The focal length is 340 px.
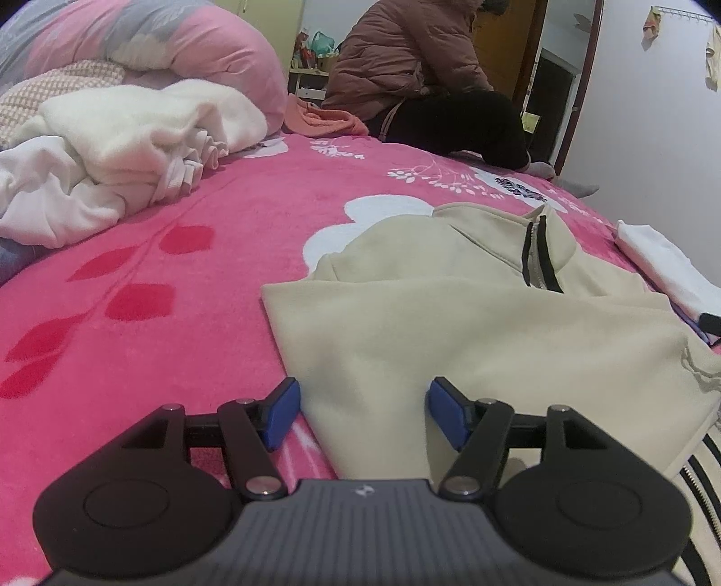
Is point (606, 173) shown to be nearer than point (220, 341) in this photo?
No

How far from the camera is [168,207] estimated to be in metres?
0.29

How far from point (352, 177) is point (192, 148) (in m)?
0.21

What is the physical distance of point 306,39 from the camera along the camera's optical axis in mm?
1550

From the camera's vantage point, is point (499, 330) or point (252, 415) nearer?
point (252, 415)

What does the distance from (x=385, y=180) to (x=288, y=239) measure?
22.4 centimetres

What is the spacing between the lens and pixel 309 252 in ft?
0.84

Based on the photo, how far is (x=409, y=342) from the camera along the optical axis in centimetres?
16.6

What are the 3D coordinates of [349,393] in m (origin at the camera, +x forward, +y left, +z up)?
(0.141, 0.006, -0.036)

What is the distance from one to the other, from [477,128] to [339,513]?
2.697 feet

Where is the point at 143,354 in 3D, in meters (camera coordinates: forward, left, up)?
(0.146, 0.113, -0.024)

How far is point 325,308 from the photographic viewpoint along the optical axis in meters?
0.18

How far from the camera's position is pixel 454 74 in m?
0.65

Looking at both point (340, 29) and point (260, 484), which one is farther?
point (340, 29)

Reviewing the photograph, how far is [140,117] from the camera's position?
24.1 cm

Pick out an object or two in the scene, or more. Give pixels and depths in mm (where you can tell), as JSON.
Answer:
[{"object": "beige zip-neck garment", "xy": [451, 324], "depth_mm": 176}, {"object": "rolled pink quilt", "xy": [180, 41]}, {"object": "pink flowered blanket", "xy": [180, 269], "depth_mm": 211}, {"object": "brown padded jacket", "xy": [404, 67], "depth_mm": 671}]

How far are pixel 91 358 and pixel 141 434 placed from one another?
3.99 inches

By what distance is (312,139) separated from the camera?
24.04 inches
